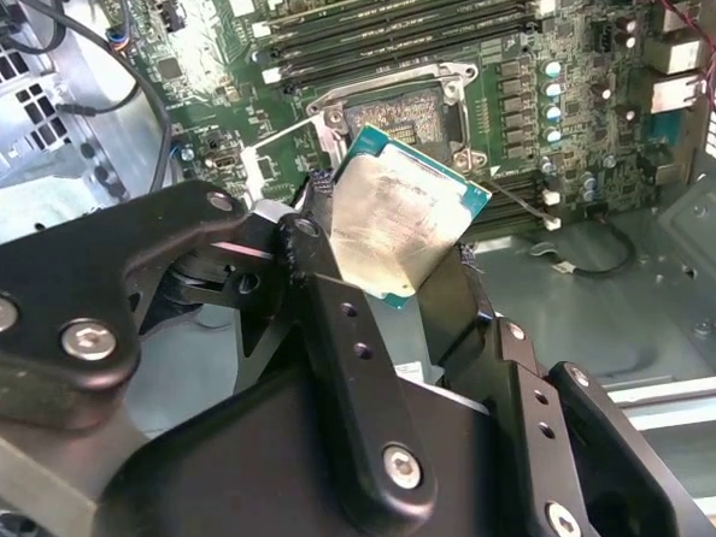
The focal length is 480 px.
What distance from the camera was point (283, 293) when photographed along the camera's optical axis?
0.10 m

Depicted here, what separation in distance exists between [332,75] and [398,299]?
16.7 centimetres

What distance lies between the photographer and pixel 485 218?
33.0 cm

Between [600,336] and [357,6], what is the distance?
0.22 meters

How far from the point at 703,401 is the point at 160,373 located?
0.30 meters

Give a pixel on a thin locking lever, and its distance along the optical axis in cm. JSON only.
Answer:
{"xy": [514, 198], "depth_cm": 31.8}

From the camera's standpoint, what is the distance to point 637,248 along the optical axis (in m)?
0.30

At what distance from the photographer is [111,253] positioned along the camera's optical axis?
2.95 inches

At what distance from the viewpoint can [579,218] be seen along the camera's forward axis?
1.085 ft

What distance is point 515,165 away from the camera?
308 mm

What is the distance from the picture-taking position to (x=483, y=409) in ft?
0.31

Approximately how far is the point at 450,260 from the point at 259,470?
10.2cm

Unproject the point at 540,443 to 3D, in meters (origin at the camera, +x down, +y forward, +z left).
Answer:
(0.029, 0.080, -0.031)

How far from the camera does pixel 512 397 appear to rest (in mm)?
91

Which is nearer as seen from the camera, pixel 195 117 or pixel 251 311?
pixel 251 311

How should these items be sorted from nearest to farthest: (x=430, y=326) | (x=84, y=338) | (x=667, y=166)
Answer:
(x=84, y=338)
(x=430, y=326)
(x=667, y=166)

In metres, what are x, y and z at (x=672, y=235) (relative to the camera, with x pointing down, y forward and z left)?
(-0.019, 0.267, -0.176)

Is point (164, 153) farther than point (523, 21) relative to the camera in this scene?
Yes
